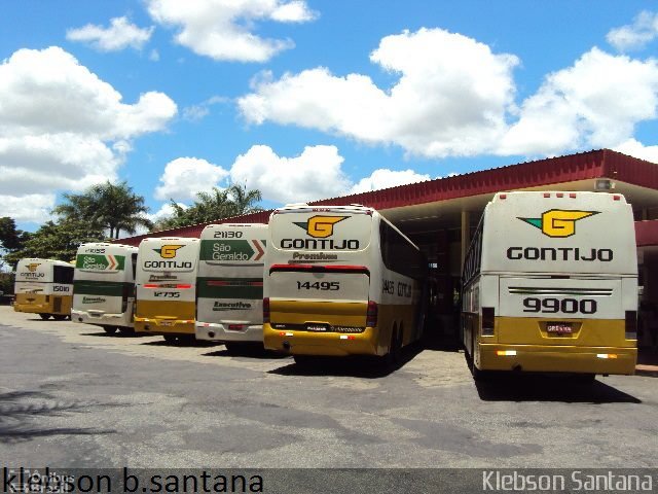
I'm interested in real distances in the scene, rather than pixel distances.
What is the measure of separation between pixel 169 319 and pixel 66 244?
1559 inches

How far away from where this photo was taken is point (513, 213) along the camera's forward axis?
386 inches

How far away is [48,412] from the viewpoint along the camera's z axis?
7848 mm

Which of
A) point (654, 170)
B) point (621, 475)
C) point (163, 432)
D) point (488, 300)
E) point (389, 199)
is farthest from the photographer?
point (389, 199)

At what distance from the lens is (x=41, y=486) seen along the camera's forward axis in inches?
194

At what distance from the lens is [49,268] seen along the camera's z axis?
31750 millimetres

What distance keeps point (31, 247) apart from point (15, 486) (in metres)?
57.3

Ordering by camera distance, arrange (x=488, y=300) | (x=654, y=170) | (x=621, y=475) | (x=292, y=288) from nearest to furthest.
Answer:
(x=621, y=475)
(x=488, y=300)
(x=292, y=288)
(x=654, y=170)

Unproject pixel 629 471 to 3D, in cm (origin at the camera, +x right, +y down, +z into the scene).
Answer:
(273, 204, 554)

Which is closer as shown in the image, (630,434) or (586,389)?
(630,434)

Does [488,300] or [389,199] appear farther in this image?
[389,199]

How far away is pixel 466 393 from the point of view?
10.3m

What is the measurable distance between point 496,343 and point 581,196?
8.91ft

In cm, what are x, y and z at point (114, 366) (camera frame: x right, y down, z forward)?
(-457, 255, 1299)

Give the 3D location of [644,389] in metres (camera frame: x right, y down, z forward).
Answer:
(5.76, 2.60, 11.12)

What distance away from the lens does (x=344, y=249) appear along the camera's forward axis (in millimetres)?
12211

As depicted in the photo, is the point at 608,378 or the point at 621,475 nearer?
the point at 621,475

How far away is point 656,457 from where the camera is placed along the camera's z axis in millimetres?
6082

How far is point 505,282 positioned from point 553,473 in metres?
4.58

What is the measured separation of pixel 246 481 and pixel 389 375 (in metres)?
7.99

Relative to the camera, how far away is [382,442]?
6.57 m

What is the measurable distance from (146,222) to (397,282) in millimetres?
43062

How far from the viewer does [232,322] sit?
16.0 m
